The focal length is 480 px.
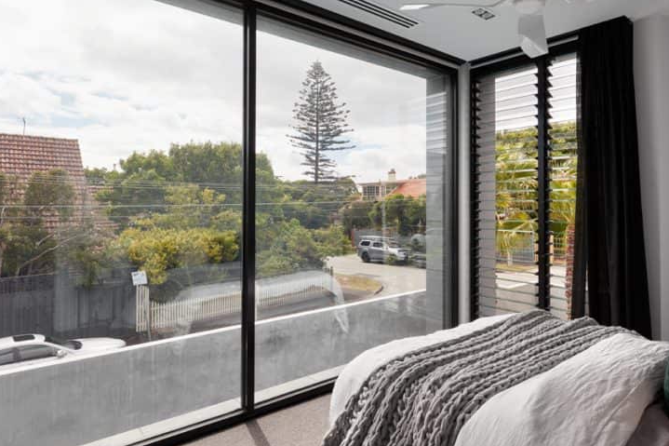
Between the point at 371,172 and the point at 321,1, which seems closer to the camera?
the point at 321,1

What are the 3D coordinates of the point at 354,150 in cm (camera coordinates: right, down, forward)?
(16, -55, 358)

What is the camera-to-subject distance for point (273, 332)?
3.20 m

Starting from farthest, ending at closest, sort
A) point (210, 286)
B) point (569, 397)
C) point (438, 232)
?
1. point (438, 232)
2. point (210, 286)
3. point (569, 397)

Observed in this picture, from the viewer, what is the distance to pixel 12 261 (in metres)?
2.34

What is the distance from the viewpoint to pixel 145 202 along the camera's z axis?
2.67m

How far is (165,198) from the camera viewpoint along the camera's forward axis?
273cm

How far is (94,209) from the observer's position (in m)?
2.53

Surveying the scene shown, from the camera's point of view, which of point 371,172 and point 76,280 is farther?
point 371,172

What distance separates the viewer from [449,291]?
4.32 metres

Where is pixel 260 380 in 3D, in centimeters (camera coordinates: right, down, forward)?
(-46, 100, 316)

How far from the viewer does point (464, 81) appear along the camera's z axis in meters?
4.24

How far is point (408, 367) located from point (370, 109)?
7.65 ft

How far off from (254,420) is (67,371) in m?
1.09

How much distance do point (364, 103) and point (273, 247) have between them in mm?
1318

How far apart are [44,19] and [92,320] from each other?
146cm

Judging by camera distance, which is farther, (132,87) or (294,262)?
(294,262)

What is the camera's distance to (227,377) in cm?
303

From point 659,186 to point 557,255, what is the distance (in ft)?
2.99

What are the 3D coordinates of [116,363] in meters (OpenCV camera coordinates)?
(-1.12, 0.73, 2.65)

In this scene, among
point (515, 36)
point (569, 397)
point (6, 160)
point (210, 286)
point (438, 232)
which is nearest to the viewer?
point (569, 397)

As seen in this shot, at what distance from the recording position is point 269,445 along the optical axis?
2730 millimetres

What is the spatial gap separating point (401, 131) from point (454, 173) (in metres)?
0.72
